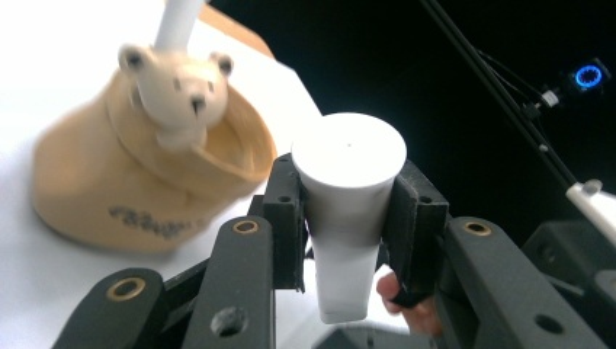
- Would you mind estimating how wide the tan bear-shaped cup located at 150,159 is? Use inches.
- 2.7 in
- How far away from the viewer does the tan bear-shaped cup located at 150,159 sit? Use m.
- 0.112 m
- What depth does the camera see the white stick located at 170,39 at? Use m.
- 0.125 m
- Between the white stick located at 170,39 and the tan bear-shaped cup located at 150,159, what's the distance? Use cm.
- 5.0 cm
